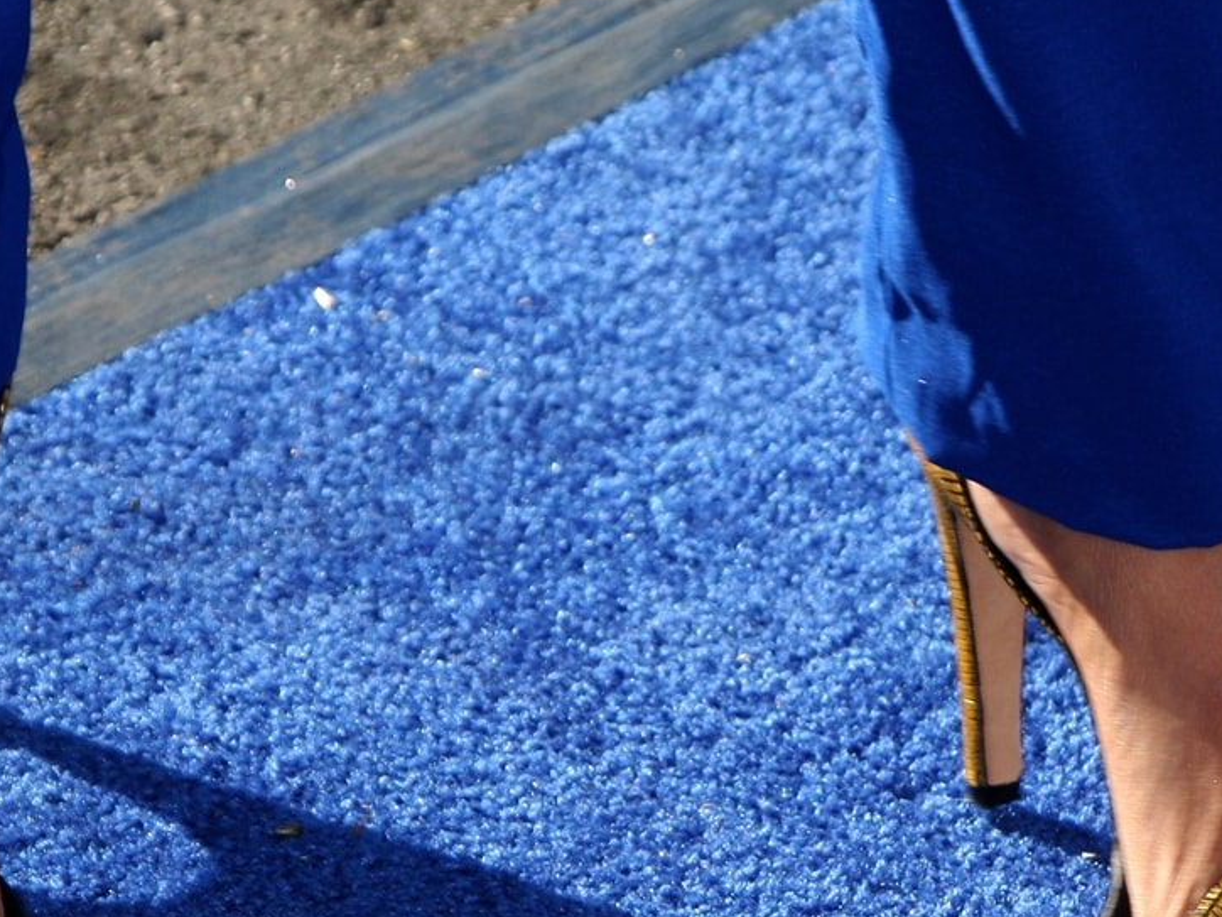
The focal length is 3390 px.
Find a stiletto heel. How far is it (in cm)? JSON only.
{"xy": [984, 639], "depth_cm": 87.9}
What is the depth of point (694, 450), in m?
1.000
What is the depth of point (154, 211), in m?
1.106
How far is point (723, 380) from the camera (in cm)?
102.2
